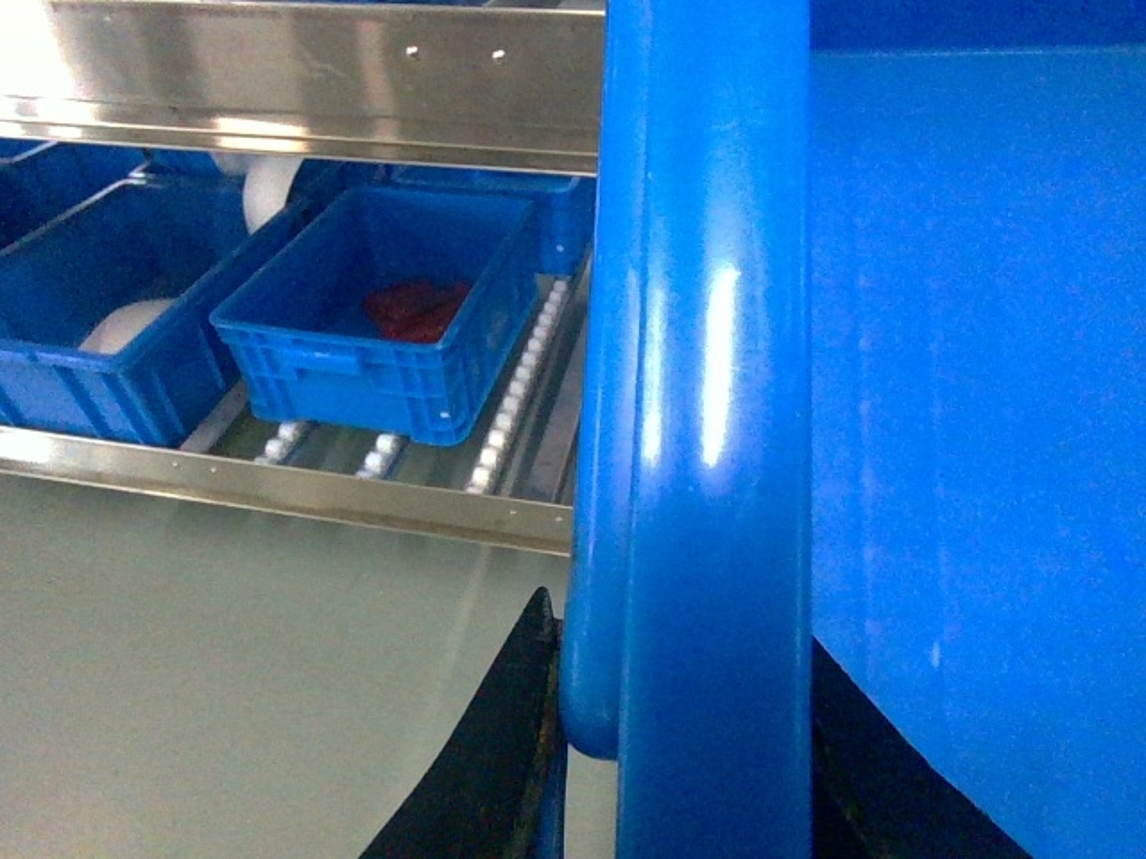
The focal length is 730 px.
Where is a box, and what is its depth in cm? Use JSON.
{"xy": [697, 448], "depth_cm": 6.6}
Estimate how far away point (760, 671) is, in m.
0.064
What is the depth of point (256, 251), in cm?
102.9
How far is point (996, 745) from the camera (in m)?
0.196
